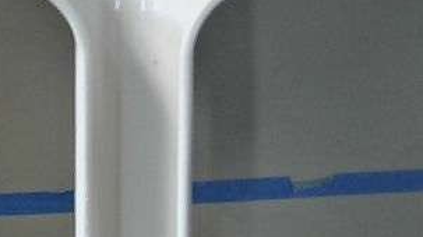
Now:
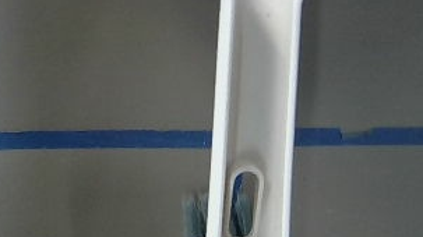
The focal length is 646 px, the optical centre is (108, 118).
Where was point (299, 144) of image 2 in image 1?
[239, 198]
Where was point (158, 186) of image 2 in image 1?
out of view
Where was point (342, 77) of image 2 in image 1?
[290, 112]
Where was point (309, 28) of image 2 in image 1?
[242, 51]
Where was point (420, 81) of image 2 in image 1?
[396, 112]
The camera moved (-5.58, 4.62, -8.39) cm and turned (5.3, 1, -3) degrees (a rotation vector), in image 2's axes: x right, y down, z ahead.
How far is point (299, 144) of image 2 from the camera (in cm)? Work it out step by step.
Match in image 1: (239, 198)
Lens distortion: small
Without the rotation = (239, 198) rotated by (-5.3, -1, 3) degrees = (223, 266)
Disparity in y = 266 - 144 = 122 px
Pixels from centre = 266 - 118 = 148 px
Depth = (focal length × move down - pixels from centre × move ahead) / disparity = (646 × 4.62 - 148 × (-8.39)) / 122 = (2984.52 - (-1241.72)) / 122 = 4226.24 / 122 = 34.6 cm
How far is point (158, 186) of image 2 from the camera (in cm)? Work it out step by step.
Match in image 1: out of view, so can't triangulate
Depth by eye ≈ 34.5 cm
